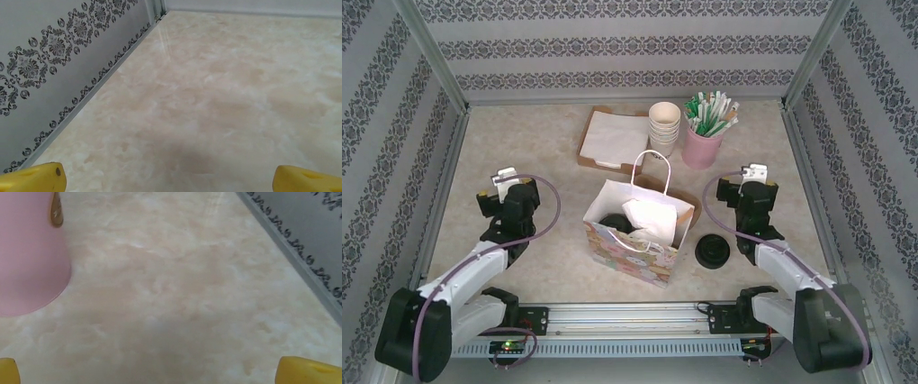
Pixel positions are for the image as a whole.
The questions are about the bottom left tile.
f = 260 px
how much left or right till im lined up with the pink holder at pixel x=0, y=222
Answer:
4 inches left
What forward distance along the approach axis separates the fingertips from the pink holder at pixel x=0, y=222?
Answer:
4 inches
